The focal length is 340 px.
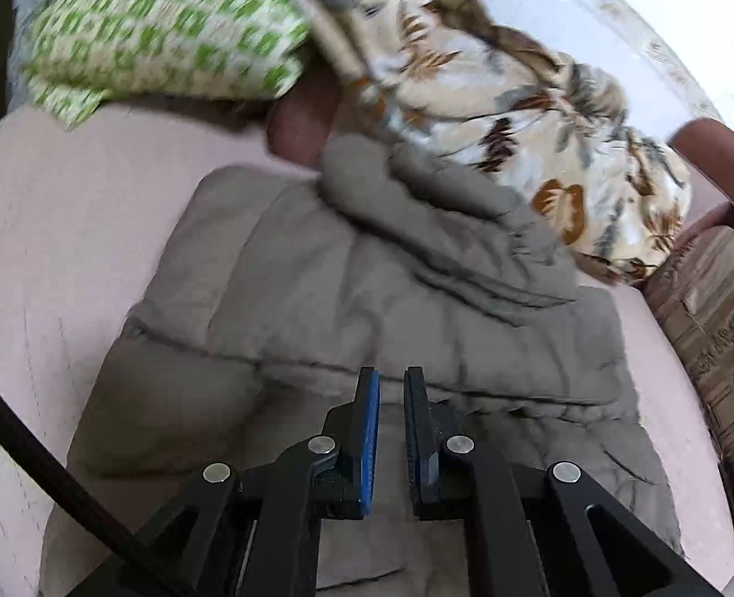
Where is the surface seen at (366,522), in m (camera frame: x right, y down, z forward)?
(-0.003, 0.120, 0.157)

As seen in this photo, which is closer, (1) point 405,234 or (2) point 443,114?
(1) point 405,234

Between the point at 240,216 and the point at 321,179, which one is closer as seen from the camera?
the point at 240,216

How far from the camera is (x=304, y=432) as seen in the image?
7.13 inches

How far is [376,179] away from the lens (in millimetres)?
273

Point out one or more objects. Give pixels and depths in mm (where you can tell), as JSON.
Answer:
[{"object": "pink bed", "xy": [35, 251]}, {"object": "grey padded coat", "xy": [397, 306], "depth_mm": 218}]

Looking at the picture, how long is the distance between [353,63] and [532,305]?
0.336 metres

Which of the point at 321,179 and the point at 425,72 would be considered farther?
the point at 425,72

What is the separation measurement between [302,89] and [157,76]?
20.3 centimetres

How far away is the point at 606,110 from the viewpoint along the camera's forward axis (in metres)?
0.513

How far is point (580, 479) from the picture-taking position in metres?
0.058

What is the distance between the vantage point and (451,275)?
0.238 meters

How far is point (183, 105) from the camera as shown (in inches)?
15.80

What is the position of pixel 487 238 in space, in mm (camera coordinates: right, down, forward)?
(94, -46, 254)

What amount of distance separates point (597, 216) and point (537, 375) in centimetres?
39.1

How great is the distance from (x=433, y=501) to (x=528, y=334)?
0.209 metres

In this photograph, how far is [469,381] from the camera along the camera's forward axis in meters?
0.215

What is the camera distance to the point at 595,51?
20.19 inches
